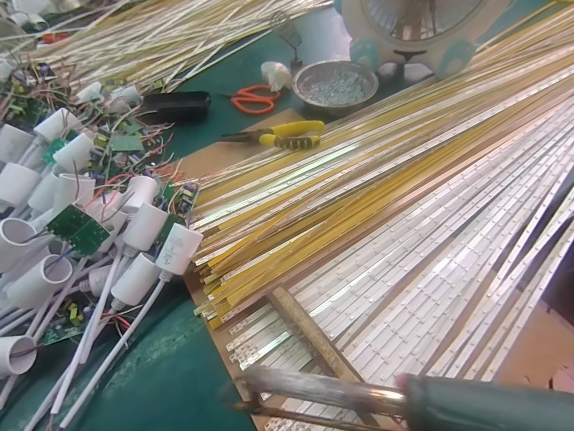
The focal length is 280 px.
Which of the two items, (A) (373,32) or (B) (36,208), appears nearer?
(B) (36,208)

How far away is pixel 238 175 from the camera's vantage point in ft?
1.143

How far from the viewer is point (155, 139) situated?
1.292ft

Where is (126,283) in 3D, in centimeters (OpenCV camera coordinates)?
(-14.8, 6.3, 25.4)

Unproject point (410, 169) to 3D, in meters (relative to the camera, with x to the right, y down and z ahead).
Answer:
(0.148, -0.056, 0.330)

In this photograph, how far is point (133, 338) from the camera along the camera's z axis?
0.884ft

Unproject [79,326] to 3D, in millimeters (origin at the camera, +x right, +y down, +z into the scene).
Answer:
(-189, 101, 251)

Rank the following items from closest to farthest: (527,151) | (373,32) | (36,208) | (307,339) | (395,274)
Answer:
(307,339) < (395,274) < (36,208) < (527,151) < (373,32)

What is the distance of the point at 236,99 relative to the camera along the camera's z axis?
0.460 metres

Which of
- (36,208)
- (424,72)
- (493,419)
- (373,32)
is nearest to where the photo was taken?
(493,419)

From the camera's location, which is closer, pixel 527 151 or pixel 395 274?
pixel 395 274

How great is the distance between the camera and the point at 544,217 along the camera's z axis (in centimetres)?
30.7

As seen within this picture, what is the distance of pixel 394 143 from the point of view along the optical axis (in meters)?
0.348

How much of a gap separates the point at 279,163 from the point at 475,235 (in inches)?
9.24

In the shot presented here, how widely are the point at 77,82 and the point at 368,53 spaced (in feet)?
1.649

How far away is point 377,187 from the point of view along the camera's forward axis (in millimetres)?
317

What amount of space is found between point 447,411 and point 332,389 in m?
0.051

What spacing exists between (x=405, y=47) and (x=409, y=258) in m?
0.348

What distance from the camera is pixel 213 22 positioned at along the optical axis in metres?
0.597

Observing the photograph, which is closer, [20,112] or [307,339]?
[307,339]

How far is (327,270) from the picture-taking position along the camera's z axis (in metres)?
0.287

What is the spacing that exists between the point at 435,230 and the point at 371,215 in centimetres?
7.1

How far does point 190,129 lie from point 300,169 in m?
0.219
